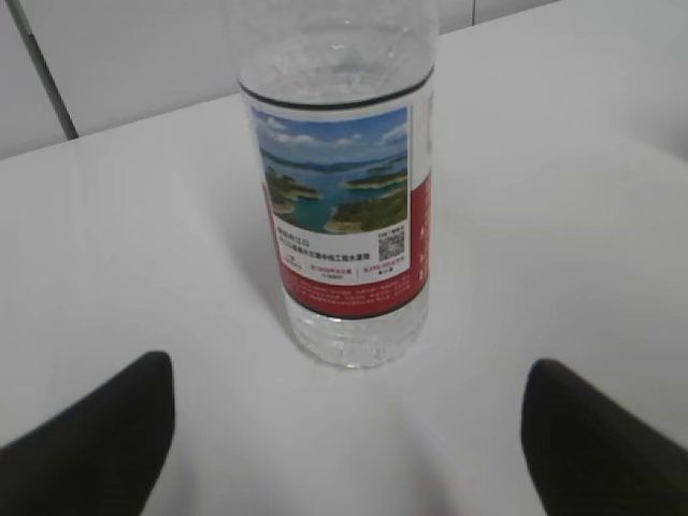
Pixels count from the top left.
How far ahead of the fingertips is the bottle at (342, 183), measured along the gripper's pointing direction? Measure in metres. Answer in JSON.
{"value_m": 0.05}
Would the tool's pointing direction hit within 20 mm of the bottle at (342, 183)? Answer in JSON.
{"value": false}
